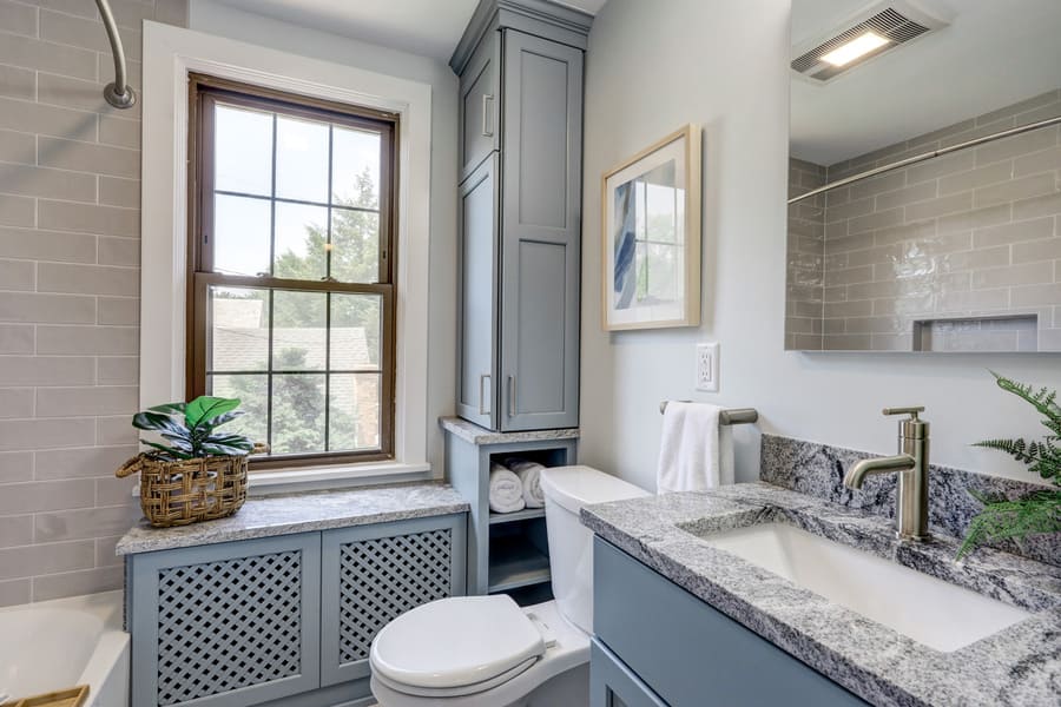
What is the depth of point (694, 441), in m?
1.220
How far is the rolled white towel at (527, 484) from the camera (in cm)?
190.1
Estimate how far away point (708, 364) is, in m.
1.324
